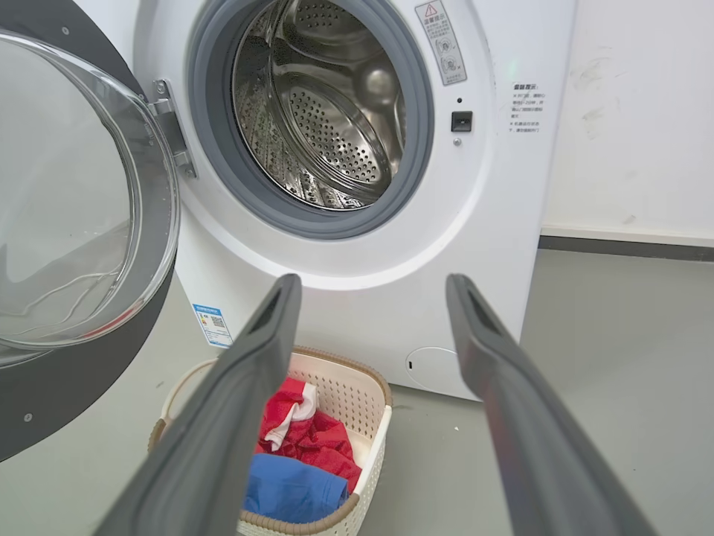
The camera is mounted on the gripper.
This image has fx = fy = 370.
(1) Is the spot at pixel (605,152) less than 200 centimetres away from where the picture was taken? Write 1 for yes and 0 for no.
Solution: 1
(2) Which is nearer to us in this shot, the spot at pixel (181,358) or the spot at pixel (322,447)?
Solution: the spot at pixel (322,447)
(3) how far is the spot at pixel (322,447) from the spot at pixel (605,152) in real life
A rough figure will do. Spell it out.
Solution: ninety-two centimetres
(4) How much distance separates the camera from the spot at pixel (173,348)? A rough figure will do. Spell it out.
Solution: eighty-six centimetres
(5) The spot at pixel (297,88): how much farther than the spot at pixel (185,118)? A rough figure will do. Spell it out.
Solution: twenty-seven centimetres
